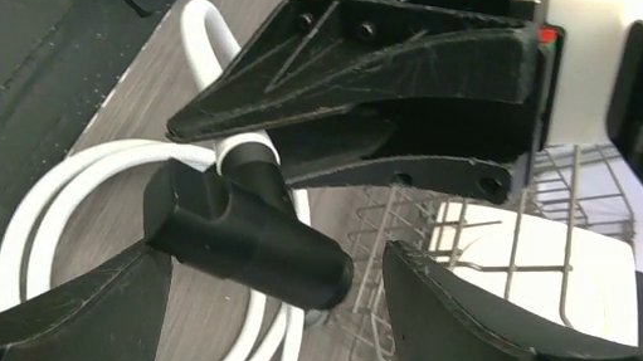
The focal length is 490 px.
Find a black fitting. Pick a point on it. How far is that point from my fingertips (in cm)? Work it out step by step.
Where the fingertips would meet: pixel (274, 252), depth: about 14.9 cm
Black fitting: pixel (208, 222), depth: about 11.6 cm
Ahead = object depth - fingertip depth = 11.6 - 14.9 = -3.3 cm
Right of the fingertips: about -1.5 cm
Down from the fingertips: about -1.1 cm
Straight-line distance = sqrt(ahead^2 + right^2 + down^2) = sqrt((-3.3)^2 + (-1.5)^2 + (-1.1)^2) = 3.8 cm
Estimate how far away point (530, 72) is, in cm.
14.9
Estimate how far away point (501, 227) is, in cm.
55.6
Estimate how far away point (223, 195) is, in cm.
12.2
